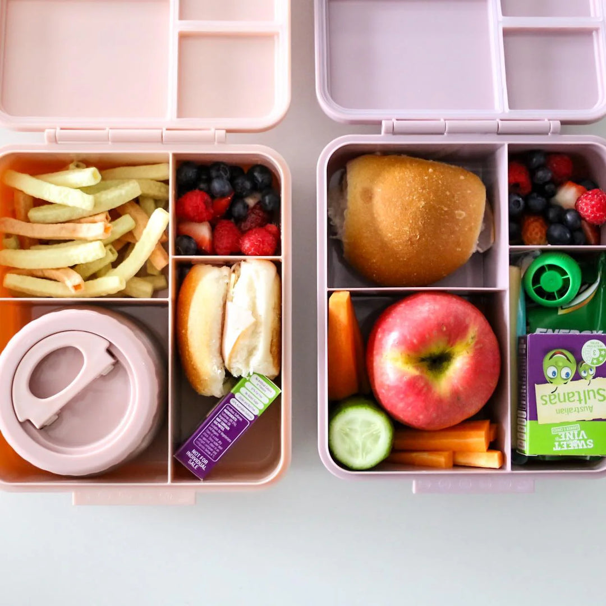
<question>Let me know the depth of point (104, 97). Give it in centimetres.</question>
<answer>52.2 cm, roughly.</answer>
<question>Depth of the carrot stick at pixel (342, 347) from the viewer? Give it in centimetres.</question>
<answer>51.5 cm or so.</answer>
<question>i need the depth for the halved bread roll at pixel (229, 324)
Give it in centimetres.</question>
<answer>The depth is 49.8 cm.</answer>
